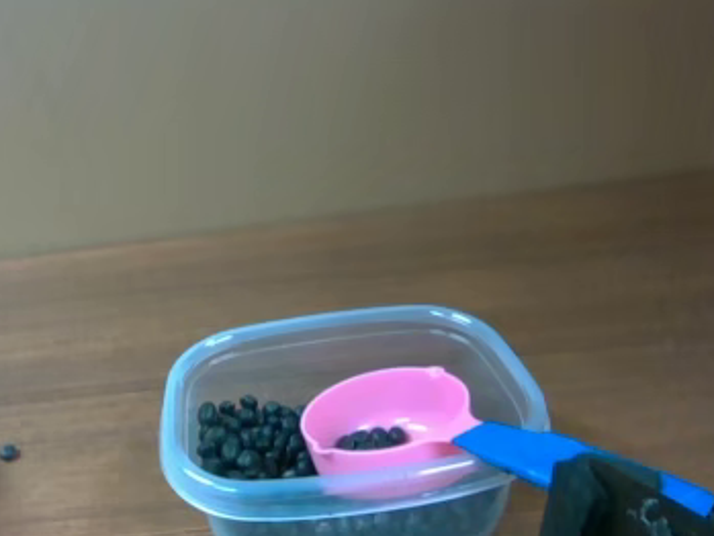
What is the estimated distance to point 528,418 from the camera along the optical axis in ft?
0.931

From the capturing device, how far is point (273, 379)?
0.345 m

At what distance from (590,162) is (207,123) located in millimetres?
367

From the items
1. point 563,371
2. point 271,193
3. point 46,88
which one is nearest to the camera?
point 563,371

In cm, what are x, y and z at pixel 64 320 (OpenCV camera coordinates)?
(-22.7, 4.1, 48.7)

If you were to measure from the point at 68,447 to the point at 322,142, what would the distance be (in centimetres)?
35.4

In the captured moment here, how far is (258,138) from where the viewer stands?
593mm

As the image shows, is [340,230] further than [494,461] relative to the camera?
Yes

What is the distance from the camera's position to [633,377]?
16.47 inches

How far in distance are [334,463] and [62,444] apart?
180mm

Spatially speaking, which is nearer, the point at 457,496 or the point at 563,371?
the point at 457,496

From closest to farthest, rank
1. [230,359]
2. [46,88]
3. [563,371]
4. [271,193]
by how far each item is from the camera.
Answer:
[230,359]
[563,371]
[46,88]
[271,193]

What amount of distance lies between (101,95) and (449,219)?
0.330 meters

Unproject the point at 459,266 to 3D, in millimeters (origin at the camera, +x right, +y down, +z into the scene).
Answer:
(77, -1, 545)

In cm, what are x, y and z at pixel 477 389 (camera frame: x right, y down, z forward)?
(5.6, 5.8, 33.6)

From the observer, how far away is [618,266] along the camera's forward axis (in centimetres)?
53.7

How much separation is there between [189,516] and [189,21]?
0.395 metres

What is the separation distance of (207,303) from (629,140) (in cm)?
43.2

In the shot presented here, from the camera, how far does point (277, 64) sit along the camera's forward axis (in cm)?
56.6

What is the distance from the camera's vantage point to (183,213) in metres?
0.611

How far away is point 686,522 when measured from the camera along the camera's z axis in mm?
80

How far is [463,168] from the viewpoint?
65.2 centimetres

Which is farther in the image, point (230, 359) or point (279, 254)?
point (279, 254)
